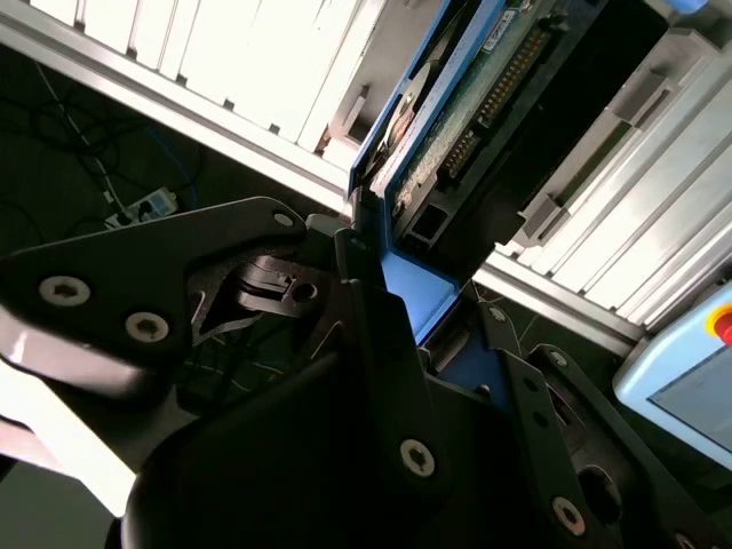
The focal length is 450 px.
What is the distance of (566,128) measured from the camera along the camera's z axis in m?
0.11

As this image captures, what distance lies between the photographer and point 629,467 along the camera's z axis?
0.312 feet

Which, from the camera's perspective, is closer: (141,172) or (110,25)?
(110,25)

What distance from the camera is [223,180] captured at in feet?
4.18

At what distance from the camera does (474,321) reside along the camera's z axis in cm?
12.3

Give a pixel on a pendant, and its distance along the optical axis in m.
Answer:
(686, 379), 0.434 m

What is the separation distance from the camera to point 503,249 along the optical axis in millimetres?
410

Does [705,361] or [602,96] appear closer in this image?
[602,96]

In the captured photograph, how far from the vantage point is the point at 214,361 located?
1.58m

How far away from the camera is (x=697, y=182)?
14.64 inches

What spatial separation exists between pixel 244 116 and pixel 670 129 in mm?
339

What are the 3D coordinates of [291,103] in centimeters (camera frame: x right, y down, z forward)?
(-5.8, -13.4, 35.7)

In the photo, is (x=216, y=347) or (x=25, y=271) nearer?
(x=25, y=271)

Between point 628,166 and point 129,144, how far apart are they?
1248mm

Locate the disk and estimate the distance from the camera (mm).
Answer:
(480,80), 121 mm

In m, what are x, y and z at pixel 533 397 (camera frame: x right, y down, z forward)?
(0.035, 0.026, 0.093)

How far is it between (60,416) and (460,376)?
84 millimetres

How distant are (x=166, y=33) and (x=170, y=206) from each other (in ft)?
3.48

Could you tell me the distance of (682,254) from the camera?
40.6 cm
